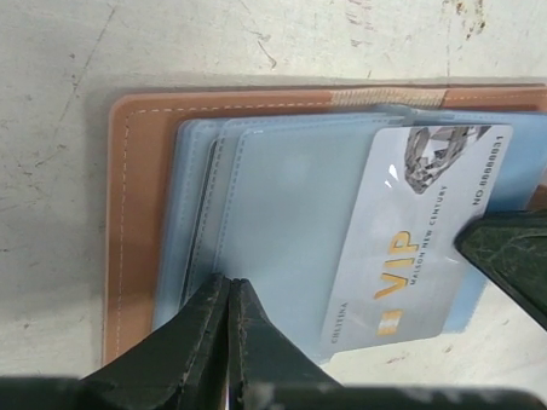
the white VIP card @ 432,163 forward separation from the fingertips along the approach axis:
36 millimetres
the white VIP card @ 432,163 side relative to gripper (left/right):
Right
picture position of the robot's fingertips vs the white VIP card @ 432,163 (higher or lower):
Lower
